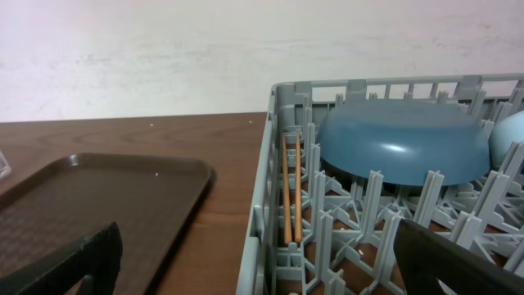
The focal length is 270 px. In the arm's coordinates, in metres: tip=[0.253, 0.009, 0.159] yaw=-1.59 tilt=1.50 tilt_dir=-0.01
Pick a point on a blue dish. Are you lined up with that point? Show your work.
Blue dish: at (399, 138)
Going straight down, the gripper lands: below the picture
Error right in the picture ≈ 0.136 m
Error up in the picture ≈ 0.174 m
Picture right, in the arm's axes = (cos(yaw), sin(yaw)) = (cos(-1.59), sin(-1.59)) = (-0.019, -1.000)
Picture up, in the arm's axes = (-sin(yaw), cos(yaw)) = (1.000, -0.019)
Move = error right × picture right + error up × picture up = 0.136 × (-0.019, -1.000) + 0.174 × (1.000, -0.019) = (0.171, -0.139) m
New position = tip + move = (0.253, 0.009) + (0.171, -0.139) = (0.424, -0.130) m
Length of the move = √(0.171² + (-0.139)²) = 0.220 m
Lined up (within 0.02 m)? 0.220 ≥ 0.02, so no
